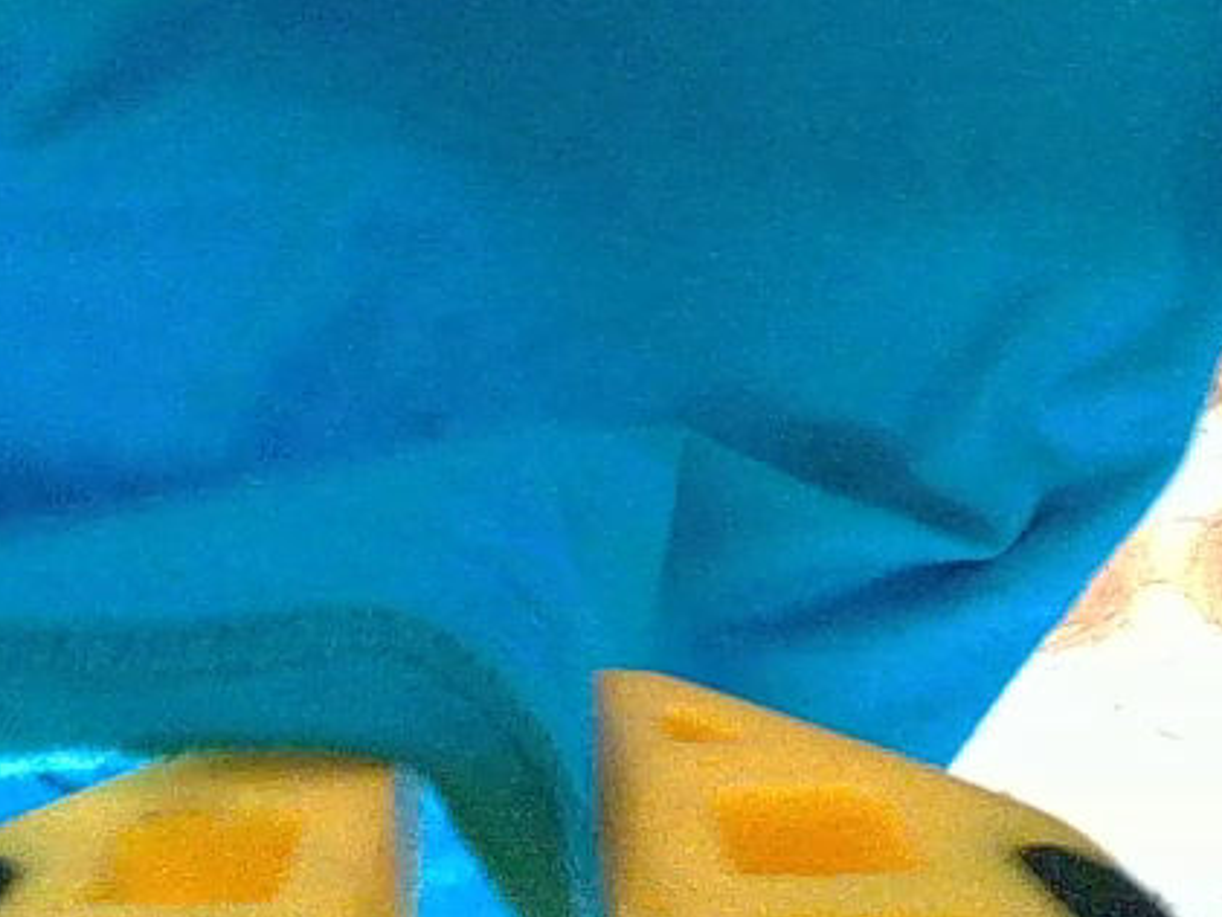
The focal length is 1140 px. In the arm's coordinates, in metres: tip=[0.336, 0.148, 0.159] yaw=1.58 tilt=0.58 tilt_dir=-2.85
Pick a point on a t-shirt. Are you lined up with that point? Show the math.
T-shirt: pixel (431, 126)
Going straight down, the gripper lands at: (617, 561)
Gap right in the image ≈ -0.038 m
Gap up in the image ≈ 0.088 m
Image right, in the arm's axes = (cos(yaw), sin(yaw)) = (cos(1.58), sin(1.58)) = (-0.009, 1.000)
Image up, in the arm's axes = (-sin(yaw), cos(yaw)) = (-1.000, -0.009)
Move = gap right × image right + gap up × image up = -0.038 × (-0.009, 1.000) + 0.088 × (-1.000, -0.009) = (-0.088, -0.039) m
Target = tip + move = (0.336, 0.148) + (-0.088, -0.039) = (0.248, 0.109) m
Length of the move = √((-0.088)² + (-0.039)²) = 0.096 m
Lined up (within 0.02 m)? 0.096 ≥ 0.02, so no
